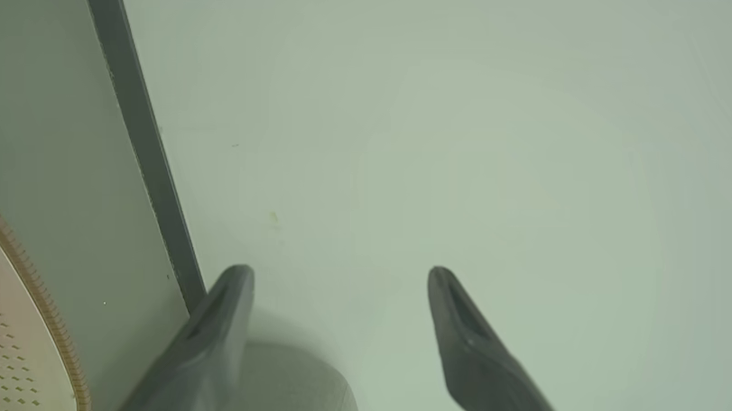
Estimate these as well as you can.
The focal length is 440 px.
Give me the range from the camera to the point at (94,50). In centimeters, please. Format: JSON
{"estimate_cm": 63.6}
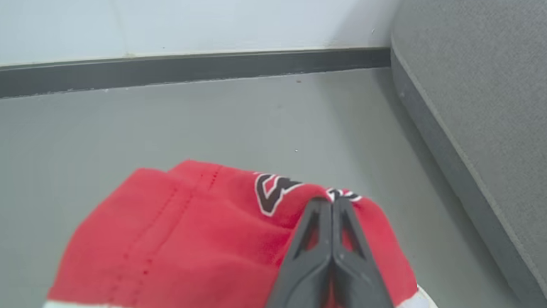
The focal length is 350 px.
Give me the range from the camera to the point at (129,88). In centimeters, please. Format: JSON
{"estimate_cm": 56.1}
